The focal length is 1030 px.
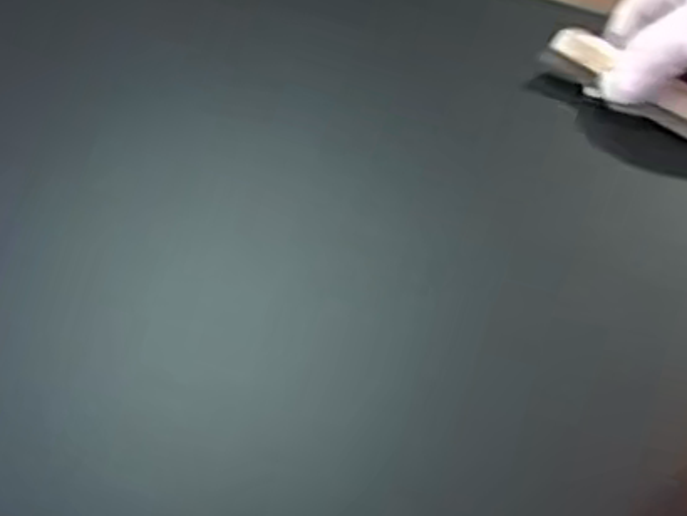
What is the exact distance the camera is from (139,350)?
2.408 ft

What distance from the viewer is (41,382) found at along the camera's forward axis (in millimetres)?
715

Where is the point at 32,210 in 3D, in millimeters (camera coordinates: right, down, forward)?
(-206, -32, 671)

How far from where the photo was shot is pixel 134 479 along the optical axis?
749 millimetres

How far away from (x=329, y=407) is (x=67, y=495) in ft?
0.653

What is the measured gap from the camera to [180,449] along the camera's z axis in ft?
2.479

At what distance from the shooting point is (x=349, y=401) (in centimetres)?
76.8

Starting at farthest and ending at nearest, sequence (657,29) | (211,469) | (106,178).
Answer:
(211,469) → (106,178) → (657,29)

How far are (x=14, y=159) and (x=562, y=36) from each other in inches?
13.71

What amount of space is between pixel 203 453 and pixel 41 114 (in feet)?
0.917

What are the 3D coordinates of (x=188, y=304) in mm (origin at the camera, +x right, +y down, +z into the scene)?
(-111, 33, 731)

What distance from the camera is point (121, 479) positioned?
745 millimetres

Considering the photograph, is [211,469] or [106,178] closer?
[106,178]

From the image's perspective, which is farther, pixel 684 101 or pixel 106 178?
pixel 106 178

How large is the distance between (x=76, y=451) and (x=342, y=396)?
197 millimetres

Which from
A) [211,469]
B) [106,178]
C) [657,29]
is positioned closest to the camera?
[657,29]

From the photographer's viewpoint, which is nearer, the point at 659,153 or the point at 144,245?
the point at 659,153

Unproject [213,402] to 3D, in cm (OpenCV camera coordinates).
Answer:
(-9.6, 10.7, 75.7)

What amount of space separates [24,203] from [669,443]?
0.473 meters

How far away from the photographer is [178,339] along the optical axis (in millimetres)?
739

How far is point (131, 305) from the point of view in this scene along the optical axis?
72.2 cm

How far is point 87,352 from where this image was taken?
28.45 inches

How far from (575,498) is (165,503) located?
0.986 ft
